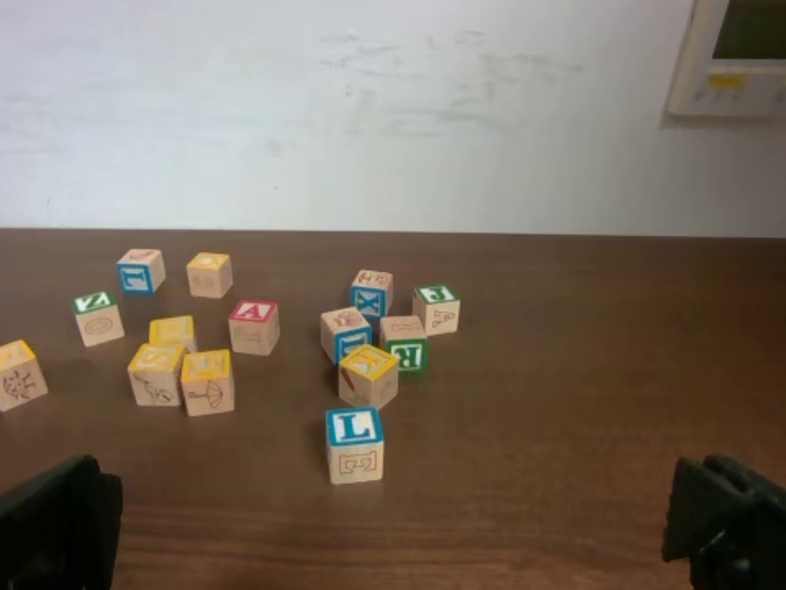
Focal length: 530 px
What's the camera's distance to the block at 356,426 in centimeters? 30.4 cm.
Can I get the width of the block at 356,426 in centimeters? 3.1 cm.
